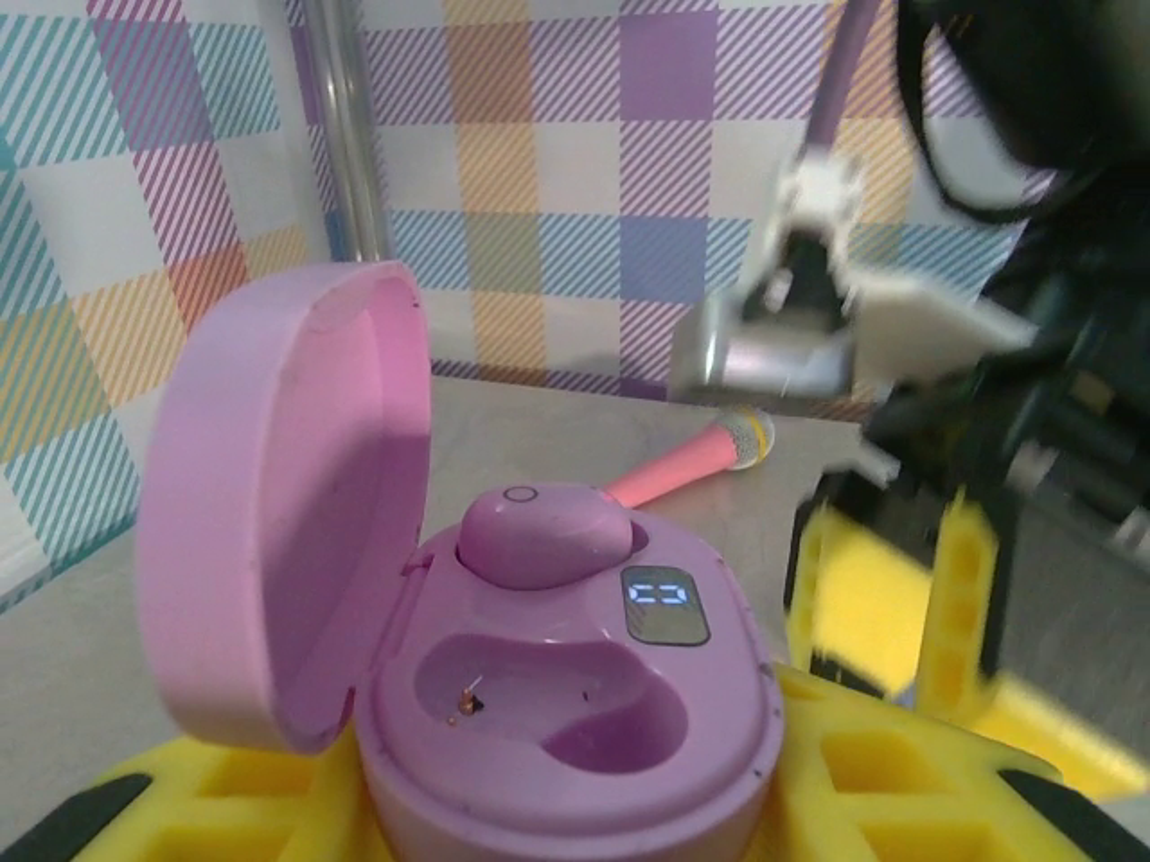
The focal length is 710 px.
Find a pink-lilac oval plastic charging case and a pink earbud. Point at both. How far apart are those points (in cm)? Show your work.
Pink-lilac oval plastic charging case: pixel (617, 735), depth ≈ 6.5 cm
Pink earbud: pixel (529, 537), depth ≈ 7.8 cm
Difference across the image ≈ 1.9 cm
Depth difference = 7.8 − 6.5 = 1.3 cm
Distance = √(difference across the image² + depth difference²) = √(1.9² + 1.3²) = 2.3 cm
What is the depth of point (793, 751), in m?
0.06
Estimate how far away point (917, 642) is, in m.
0.20
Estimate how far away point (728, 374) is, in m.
0.17
